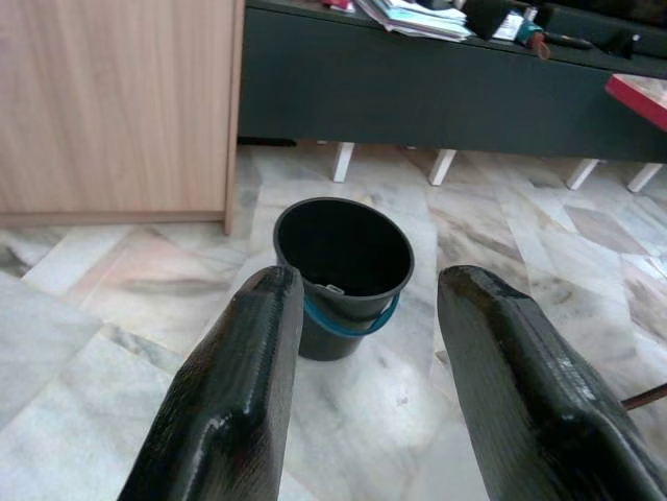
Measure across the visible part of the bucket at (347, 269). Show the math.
Real size: about 29.9 cm
Endpoints: (331, 198), (363, 336)
Size in the image = sqrt((363 - 331)^2 + (336 - 198)^2) = 142 px
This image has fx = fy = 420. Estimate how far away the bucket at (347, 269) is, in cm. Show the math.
Depth = focal length * real size / size in the image = 420 * 29.9 / 142 = 88.4 cm
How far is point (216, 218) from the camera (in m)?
1.110
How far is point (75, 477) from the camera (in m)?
0.691
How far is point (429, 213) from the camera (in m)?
1.405
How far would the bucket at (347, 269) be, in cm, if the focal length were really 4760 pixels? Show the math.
Depth = focal length * real size / size in the image = 4760 * 29.9 / 142 = 1002.3 cm
